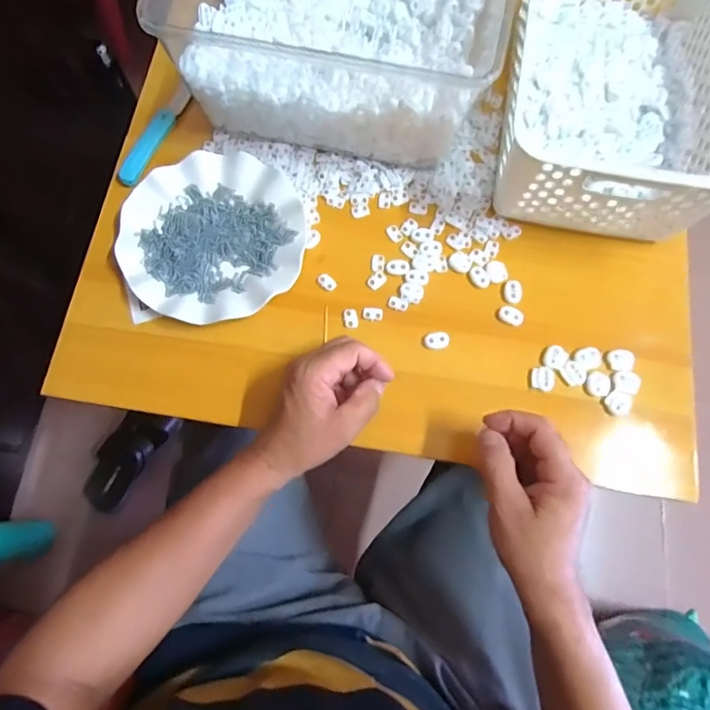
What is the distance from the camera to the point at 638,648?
0.672 metres

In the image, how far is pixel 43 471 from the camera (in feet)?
2.841

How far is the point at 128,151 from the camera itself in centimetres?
50.6

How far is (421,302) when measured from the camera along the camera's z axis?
1.554 feet

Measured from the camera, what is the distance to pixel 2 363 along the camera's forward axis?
749 millimetres

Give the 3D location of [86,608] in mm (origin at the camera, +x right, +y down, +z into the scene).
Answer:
(-191, 180, 326)

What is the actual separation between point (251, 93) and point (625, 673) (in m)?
0.814

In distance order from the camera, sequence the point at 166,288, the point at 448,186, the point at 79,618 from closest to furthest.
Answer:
the point at 79,618 → the point at 166,288 → the point at 448,186

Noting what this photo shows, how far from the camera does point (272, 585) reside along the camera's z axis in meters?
0.491

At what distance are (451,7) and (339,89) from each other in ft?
0.558

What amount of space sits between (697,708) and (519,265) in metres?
0.579

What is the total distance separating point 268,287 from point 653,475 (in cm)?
38.0

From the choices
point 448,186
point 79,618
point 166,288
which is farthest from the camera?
point 448,186

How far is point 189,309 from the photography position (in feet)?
1.462

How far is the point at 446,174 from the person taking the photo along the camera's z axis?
509 millimetres

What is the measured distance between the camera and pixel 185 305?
0.447 metres

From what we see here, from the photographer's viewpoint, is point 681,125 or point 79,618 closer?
point 79,618

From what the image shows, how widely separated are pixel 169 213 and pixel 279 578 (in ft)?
1.300

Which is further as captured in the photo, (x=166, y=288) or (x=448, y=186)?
(x=448, y=186)

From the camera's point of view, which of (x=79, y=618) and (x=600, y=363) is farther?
(x=600, y=363)

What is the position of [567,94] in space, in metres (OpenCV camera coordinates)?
(0.210, -0.260, 0.496)

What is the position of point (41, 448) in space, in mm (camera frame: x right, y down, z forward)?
(-594, 176, 863)

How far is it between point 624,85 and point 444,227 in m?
0.222
